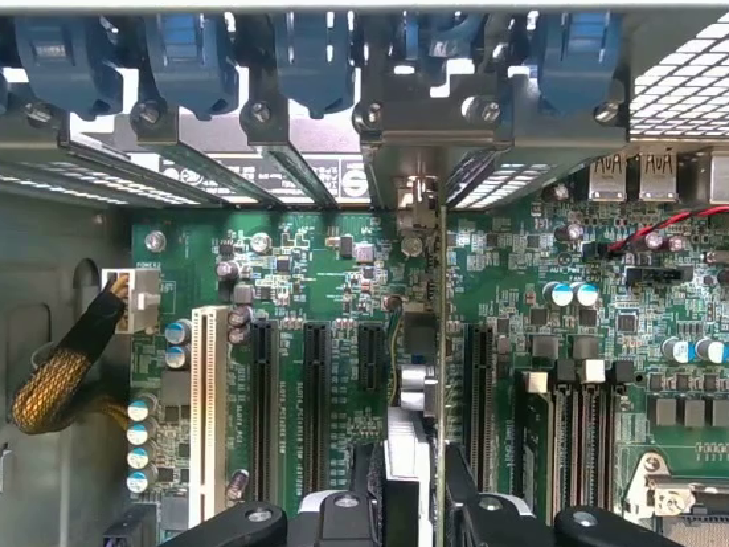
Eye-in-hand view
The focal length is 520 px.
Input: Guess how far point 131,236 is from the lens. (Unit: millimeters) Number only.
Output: 217
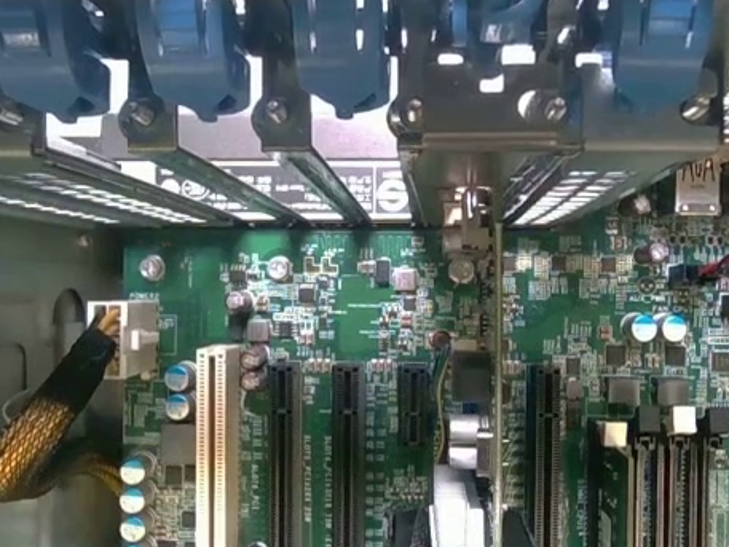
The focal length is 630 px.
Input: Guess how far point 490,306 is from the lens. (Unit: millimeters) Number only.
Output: 196
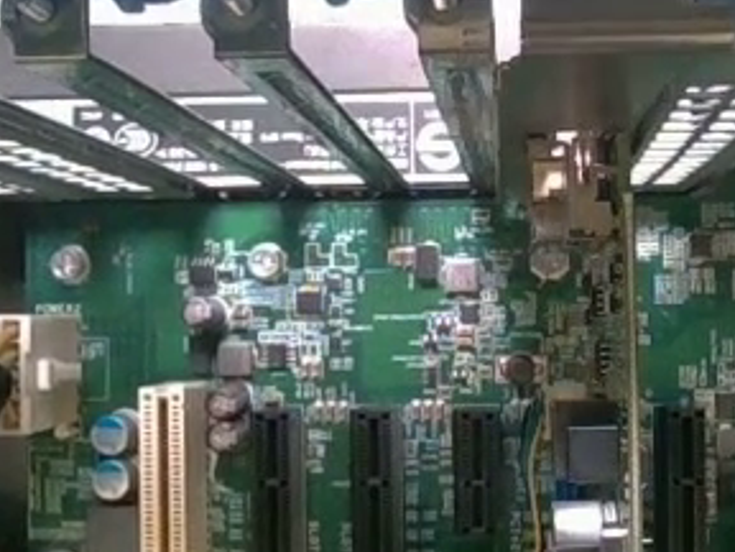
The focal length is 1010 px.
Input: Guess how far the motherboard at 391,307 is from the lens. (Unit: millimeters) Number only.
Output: 210
